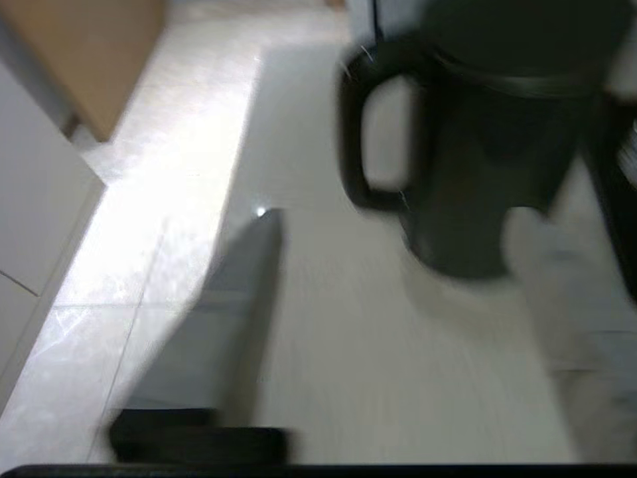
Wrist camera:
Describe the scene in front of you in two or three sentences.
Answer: A dark mug sits on a pale, smooth surface, with my two grey gripper fingers reaching toward it from the lower part of the view. To the left, below the surface, there is a light tiled floor with a white cabinet-like panel and a brown panel near it.
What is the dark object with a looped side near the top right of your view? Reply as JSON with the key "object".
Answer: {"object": "mug"}
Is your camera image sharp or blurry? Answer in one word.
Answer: Blurry
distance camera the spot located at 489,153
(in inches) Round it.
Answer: Close to 11 in.
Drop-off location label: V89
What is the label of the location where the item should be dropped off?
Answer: The drop-off location label is V89.
